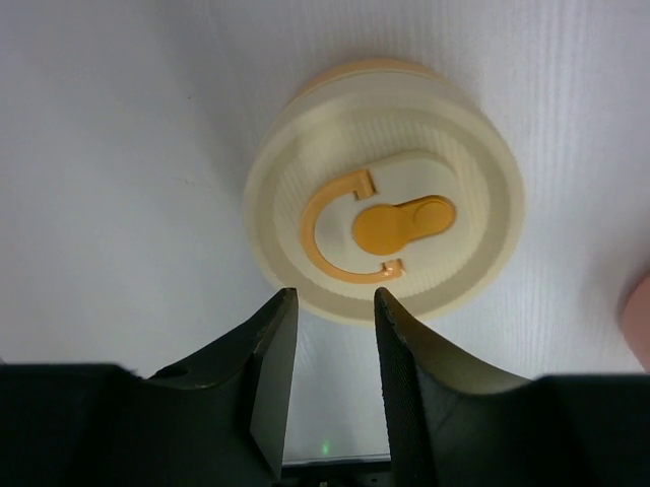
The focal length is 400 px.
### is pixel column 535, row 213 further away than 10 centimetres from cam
yes

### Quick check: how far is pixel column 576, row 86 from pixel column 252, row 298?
22.5 centimetres

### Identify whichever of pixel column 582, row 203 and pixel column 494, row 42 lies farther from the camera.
pixel column 582, row 203

